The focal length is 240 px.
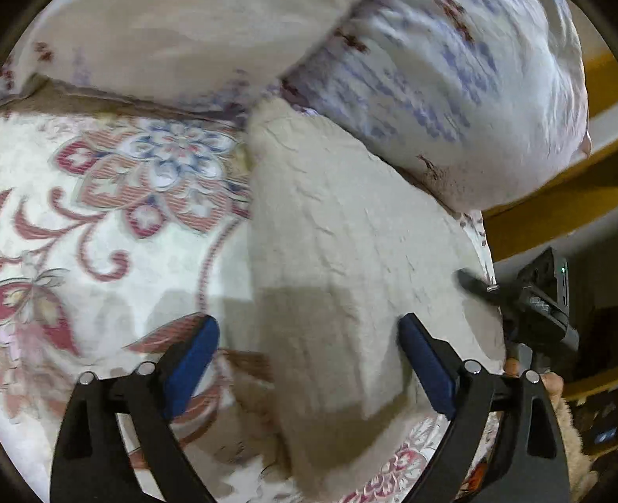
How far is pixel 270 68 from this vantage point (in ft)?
0.340

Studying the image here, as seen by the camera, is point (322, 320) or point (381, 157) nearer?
point (322, 320)

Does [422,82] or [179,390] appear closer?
[179,390]

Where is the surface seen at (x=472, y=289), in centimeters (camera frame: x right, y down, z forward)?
(15.8, 3.6, 19.3)

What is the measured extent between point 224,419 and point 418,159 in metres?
0.260

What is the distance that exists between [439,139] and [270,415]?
24.9cm

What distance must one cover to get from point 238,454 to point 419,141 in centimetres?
26.8

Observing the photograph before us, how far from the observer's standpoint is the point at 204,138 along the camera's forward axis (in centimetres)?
13.0

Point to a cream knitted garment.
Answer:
(342, 248)

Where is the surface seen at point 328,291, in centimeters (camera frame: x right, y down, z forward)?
(0.9, 1.8, 10.6)

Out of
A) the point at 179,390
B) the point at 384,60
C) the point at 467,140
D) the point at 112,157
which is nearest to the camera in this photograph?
the point at 179,390

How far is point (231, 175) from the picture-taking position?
5.42 inches

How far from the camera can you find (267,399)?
0.359ft

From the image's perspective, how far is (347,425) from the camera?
0.275 ft

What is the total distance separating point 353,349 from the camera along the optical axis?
3.81 inches

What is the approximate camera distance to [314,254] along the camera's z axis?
0.113m

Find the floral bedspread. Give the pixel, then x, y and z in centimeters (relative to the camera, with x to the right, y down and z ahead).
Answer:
(115, 194), at (-10.0, -3.0, 9.2)

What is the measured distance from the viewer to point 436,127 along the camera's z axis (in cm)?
17.1

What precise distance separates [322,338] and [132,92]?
0.168 meters
